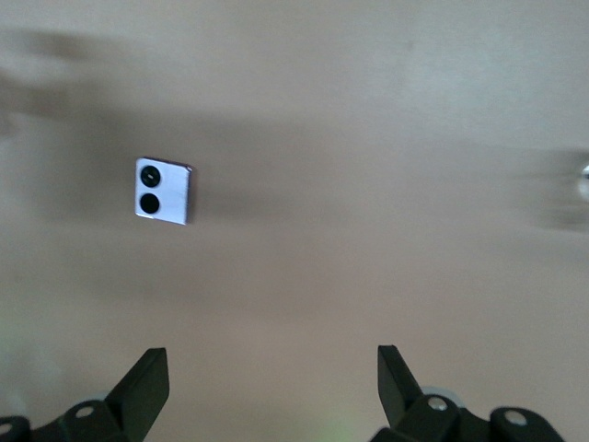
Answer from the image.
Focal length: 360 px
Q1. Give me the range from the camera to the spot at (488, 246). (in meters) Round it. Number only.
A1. 0.48

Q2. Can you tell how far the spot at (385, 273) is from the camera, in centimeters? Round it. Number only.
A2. 51

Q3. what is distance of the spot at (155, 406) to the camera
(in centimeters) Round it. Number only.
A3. 13

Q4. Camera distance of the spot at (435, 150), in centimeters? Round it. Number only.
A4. 45

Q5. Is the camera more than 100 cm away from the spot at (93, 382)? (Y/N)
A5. N

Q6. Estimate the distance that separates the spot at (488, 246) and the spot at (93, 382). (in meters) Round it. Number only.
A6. 0.71

